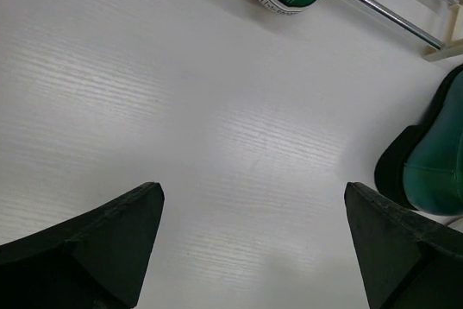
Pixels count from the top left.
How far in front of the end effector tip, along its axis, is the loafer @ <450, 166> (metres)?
It's 0.104 metres.
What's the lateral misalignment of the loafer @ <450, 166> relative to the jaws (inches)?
7.0 inches right, roughly.
